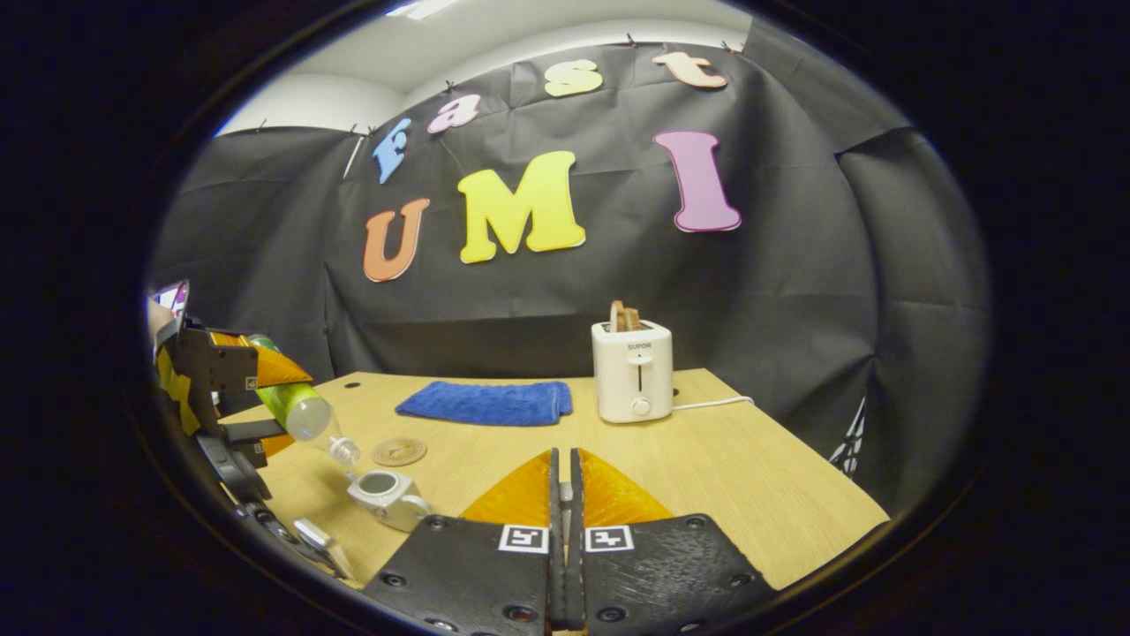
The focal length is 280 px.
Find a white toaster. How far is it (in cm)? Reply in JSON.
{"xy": [633, 367], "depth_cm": 41.3}
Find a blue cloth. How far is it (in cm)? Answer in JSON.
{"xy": [519, 405], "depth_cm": 51.5}
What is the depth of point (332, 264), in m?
0.84
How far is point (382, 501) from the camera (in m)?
0.15
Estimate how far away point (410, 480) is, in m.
0.20
